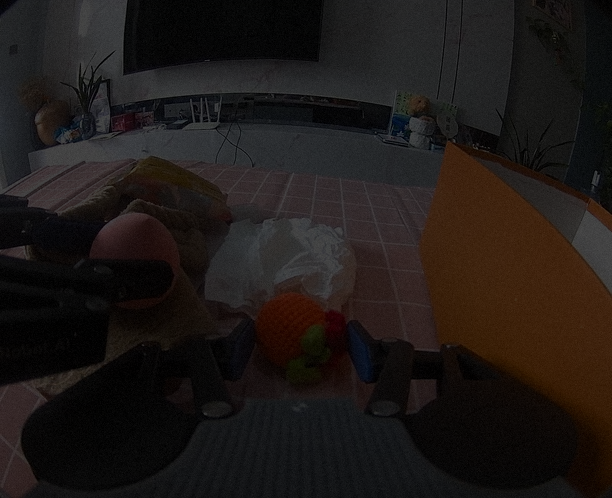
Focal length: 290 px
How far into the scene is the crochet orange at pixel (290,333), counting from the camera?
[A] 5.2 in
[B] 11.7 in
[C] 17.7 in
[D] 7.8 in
[A]
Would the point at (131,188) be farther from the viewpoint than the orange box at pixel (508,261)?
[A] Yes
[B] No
[A]
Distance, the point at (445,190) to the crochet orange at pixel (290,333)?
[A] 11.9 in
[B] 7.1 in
[B]
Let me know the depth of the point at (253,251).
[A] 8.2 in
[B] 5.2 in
[A]
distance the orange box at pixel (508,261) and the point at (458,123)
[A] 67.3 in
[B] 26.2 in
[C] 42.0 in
[A]
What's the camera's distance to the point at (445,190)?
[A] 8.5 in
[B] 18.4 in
[A]
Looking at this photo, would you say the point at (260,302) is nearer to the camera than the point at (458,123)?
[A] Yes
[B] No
[A]
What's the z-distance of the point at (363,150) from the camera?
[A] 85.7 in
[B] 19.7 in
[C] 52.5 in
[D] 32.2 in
[C]
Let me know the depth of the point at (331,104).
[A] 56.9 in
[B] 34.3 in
[A]
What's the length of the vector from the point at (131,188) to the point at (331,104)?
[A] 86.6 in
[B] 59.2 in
[B]
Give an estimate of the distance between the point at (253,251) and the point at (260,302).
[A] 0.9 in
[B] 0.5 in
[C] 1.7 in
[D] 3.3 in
[C]
